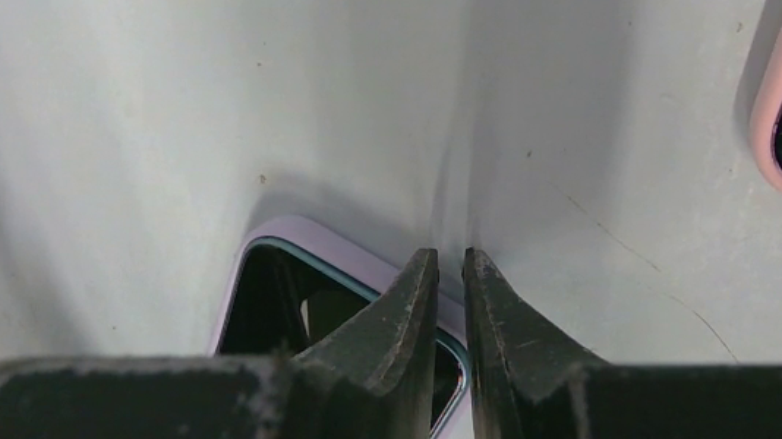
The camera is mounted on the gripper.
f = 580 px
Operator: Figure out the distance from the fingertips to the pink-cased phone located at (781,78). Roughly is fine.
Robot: 8 cm
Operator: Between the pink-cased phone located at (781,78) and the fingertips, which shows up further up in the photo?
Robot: the pink-cased phone located at (781,78)
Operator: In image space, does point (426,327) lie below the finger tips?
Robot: yes
